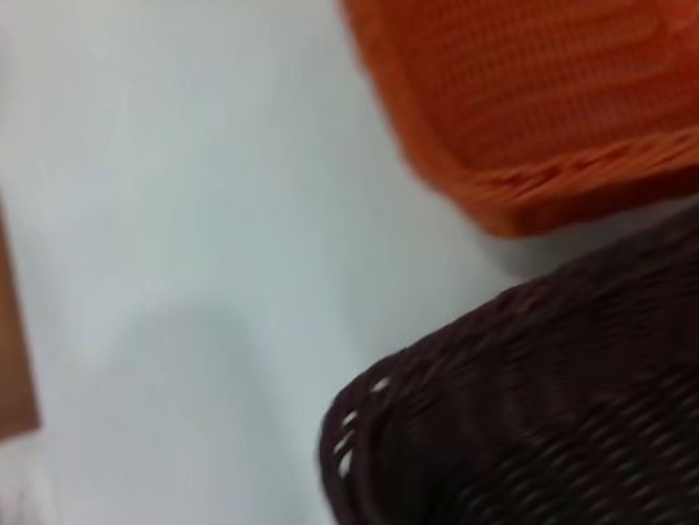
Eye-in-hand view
[request] i need the depth for the surface at (566,422)
[reply] Approx. 0.359 m
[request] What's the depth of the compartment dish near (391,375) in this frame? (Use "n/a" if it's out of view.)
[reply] n/a
[request] For this image, determine the depth of the surface at (352,232).
[reply] Approx. 0.418 m
[request] Where in the image can you see an orange basket? (Use "n/a" if it's out of view.)
[reply] (550,64)
